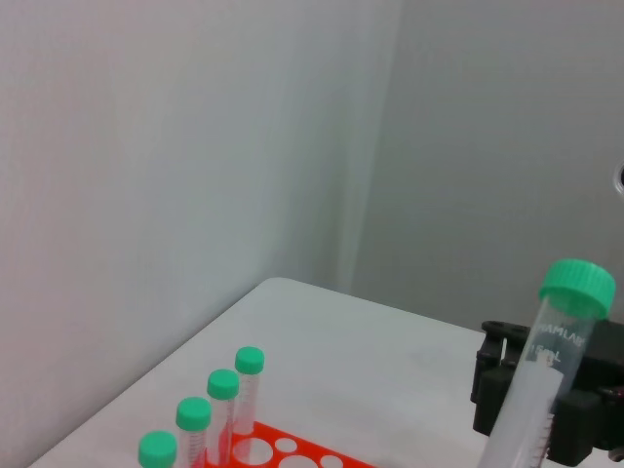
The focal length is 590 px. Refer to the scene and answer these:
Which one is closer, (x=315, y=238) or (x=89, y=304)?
(x=89, y=304)

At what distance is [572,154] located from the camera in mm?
1058

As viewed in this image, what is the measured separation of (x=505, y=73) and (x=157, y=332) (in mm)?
772

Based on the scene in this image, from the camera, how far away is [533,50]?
103.2 centimetres

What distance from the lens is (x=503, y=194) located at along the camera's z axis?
3.680 feet

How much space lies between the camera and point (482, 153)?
111.5cm

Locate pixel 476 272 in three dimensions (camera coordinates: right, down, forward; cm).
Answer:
(34.1, 7.2, 119.0)

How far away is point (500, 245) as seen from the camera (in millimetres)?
1154

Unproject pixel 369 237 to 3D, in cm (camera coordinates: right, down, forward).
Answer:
(13.4, 0.2, 125.0)

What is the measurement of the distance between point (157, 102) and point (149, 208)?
3.88 inches

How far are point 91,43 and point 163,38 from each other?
8.5 cm

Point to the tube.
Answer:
(546,370)

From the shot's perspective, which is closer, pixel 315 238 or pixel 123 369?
pixel 123 369

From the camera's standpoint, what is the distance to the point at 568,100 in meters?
1.036

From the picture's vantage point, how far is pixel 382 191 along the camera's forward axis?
1206 mm

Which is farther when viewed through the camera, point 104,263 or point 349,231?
point 349,231

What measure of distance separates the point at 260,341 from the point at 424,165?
601mm

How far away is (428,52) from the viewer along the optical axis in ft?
3.596
